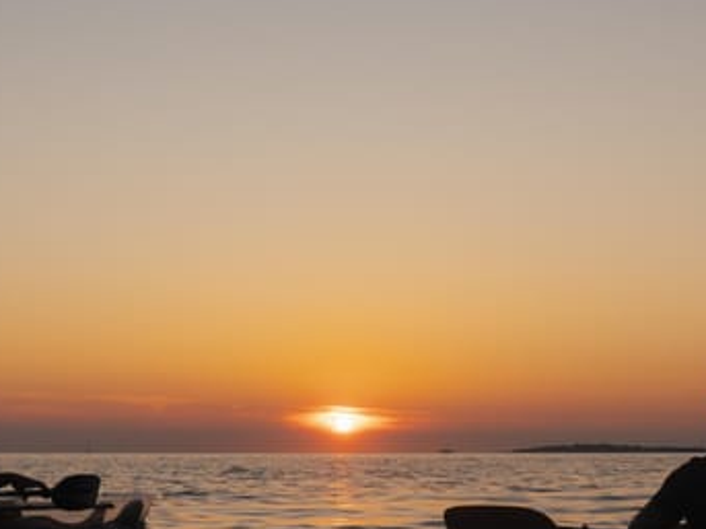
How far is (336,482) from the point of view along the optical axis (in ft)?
174

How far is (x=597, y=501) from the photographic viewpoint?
32.2 meters

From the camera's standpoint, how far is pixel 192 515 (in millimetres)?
26468

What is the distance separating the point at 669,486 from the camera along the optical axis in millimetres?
9311

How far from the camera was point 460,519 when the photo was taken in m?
12.2

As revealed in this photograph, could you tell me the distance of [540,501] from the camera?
3226 centimetres

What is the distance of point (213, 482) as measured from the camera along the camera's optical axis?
171 feet

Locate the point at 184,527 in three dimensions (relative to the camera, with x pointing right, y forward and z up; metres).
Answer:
(-3.25, 22.43, -5.09)

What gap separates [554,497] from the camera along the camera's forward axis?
116 feet

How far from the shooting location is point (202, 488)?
4380 centimetres
